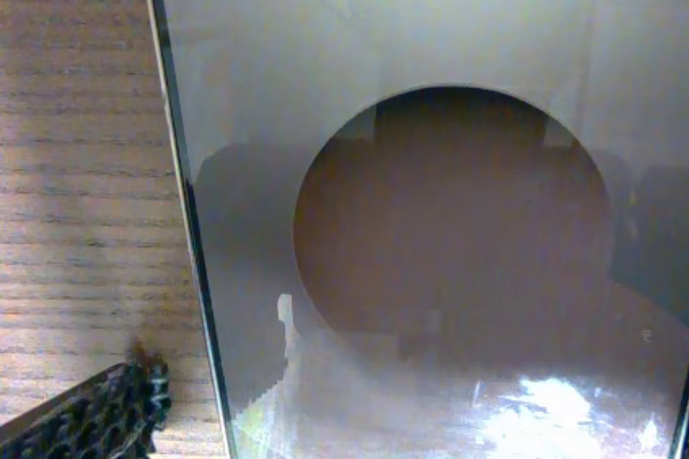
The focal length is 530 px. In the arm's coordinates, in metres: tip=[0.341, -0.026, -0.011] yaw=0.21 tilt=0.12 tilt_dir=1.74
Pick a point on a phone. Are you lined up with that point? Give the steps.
Phone: pixel (465, 87)
Spot straight below the gripper: (419, 399)
Error right in the picture ≈ 0.006 m
Error up in the picture ≈ 0.056 m
Picture right, in the arm's axes = (cos(yaw), sin(yaw)) = (cos(0.21), sin(0.21)) = (0.978, 0.208)
Picture up, in the arm's axes = (-sin(yaw), cos(yaw)) = (-0.208, 0.978)
Move = error right * picture right + error up * picture up = 0.006 * (0.978, 0.208) + 0.056 * (-0.208, 0.978) = (-0.006, 0.056) m
Goal = tip + move = (0.341, -0.026) + (-0.006, 0.056) = (0.335, 0.030) m
Distance to move = sqrt((-0.006)^2 + 0.056^2) = 0.056 m
Lined up (within 0.02 m)? 0.056 >= 0.02, so no
